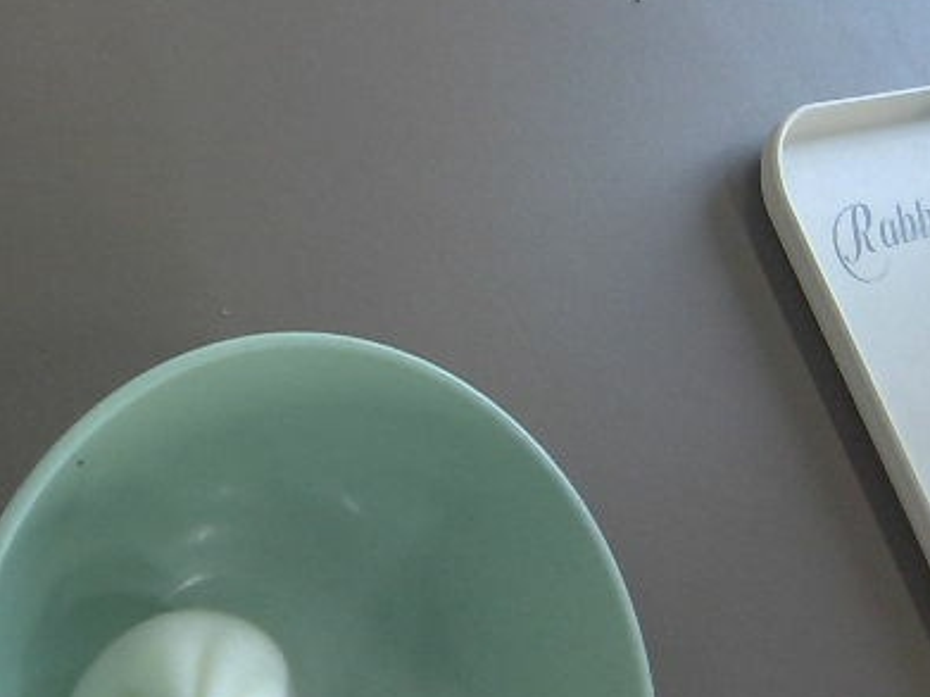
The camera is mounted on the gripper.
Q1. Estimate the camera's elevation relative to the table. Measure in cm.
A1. 24.6 cm

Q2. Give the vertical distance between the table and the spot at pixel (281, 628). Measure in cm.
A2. 2.1 cm

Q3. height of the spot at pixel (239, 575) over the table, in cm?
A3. 2.4 cm

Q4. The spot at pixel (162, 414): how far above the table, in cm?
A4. 5.6 cm

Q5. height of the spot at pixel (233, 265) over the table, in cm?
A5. 0.0 cm

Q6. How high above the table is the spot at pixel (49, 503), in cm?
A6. 4.9 cm

